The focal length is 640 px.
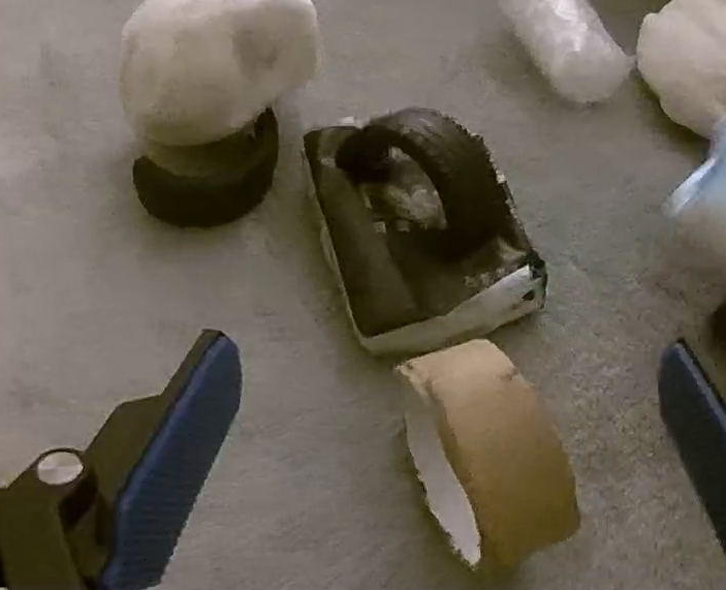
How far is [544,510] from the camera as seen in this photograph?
0.109 metres

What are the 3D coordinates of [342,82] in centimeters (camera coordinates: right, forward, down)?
(-0.9, 22.4, -7.7)

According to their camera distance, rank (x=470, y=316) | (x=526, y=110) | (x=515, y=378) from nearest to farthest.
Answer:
(x=515, y=378)
(x=470, y=316)
(x=526, y=110)

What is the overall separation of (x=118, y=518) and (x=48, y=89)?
0.666 ft

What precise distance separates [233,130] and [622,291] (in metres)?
0.126

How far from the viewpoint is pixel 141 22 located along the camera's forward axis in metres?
0.163

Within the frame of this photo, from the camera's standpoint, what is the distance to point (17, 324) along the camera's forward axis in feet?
0.555

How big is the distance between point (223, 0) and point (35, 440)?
0.426 feet

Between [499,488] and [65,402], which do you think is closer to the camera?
[499,488]

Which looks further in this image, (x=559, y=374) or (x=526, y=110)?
(x=526, y=110)

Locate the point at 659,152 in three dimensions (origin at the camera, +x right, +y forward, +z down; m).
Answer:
(0.108, 0.210, -0.050)

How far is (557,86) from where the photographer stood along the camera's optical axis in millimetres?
215

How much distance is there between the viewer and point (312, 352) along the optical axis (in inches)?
6.59

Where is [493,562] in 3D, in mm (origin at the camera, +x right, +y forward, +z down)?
(23, 111, 51)

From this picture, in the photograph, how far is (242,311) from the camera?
0.569ft

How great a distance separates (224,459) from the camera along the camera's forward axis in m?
0.152

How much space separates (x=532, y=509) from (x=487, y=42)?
0.193m

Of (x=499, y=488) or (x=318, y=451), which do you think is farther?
(x=318, y=451)

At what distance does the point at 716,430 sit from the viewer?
0.086 metres

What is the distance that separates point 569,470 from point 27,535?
9.0 centimetres

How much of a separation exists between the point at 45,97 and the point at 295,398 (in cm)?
15.8

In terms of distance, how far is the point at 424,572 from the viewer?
0.138 m

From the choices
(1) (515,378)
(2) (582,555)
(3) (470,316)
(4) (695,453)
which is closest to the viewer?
(4) (695,453)
